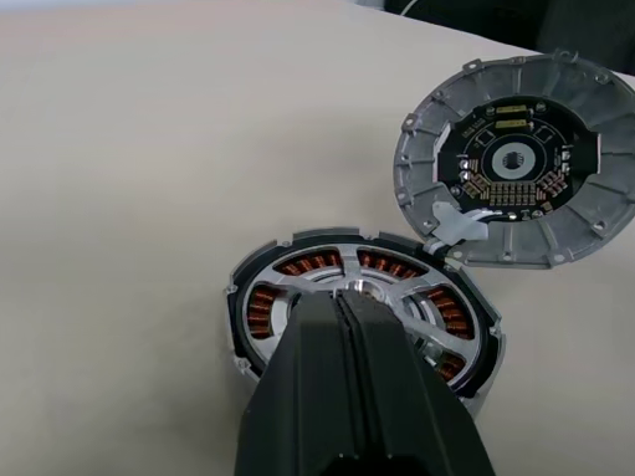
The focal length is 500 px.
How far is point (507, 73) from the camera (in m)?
0.167
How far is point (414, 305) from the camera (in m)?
0.149
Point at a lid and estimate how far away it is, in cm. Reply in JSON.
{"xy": [525, 163], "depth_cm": 17.0}
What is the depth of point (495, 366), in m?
0.138
